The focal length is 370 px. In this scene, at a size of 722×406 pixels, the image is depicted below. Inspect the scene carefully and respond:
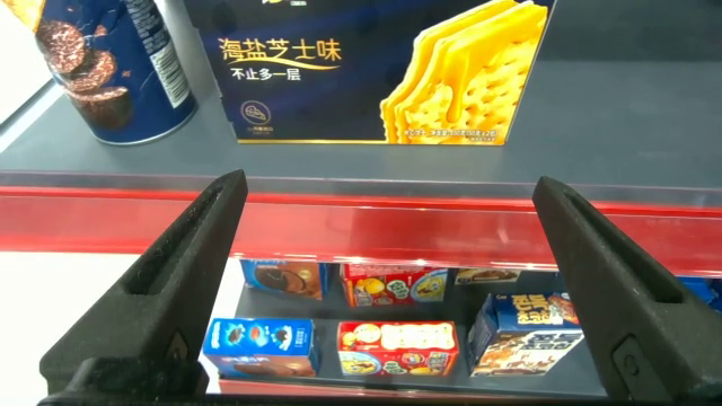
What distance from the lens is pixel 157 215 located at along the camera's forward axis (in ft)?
0.654

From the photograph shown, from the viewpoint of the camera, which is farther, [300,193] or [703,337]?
[300,193]

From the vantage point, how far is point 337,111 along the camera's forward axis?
0.198 metres

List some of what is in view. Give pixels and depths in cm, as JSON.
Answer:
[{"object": "cracker box", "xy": [372, 69], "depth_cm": 17.9}]

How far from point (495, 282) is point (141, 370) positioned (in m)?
0.557

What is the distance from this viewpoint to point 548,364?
1.507 feet

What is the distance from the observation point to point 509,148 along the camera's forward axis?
0.703 ft

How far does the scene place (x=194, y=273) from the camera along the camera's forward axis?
0.286ft

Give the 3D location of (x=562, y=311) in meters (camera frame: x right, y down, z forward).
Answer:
(0.221, 0.114, 0.400)

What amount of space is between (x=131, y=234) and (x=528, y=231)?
0.218 metres

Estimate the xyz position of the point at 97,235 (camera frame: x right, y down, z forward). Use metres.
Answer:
(-0.149, 0.016, 0.207)

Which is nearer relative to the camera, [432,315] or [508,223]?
[508,223]

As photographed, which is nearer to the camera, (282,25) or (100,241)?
(282,25)

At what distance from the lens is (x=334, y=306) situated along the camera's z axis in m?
0.563

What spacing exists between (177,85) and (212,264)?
0.165 m

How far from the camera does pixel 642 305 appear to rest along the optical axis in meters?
0.076

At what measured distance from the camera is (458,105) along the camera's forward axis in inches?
7.59

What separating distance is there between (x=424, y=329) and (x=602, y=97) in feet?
1.086
